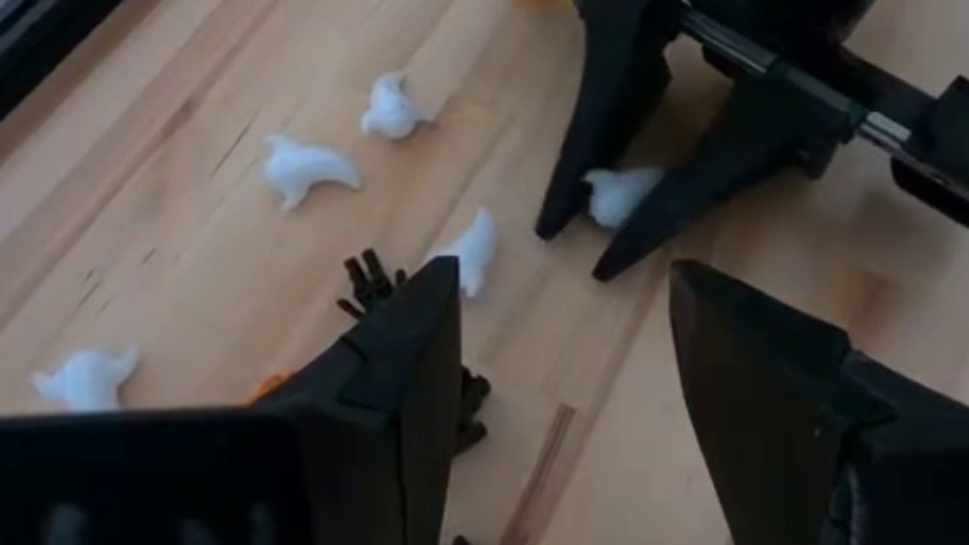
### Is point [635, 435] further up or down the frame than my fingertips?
down

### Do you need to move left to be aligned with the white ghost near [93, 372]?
yes

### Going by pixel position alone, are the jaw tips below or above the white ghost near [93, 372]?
above

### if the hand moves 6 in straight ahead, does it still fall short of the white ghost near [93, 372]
no

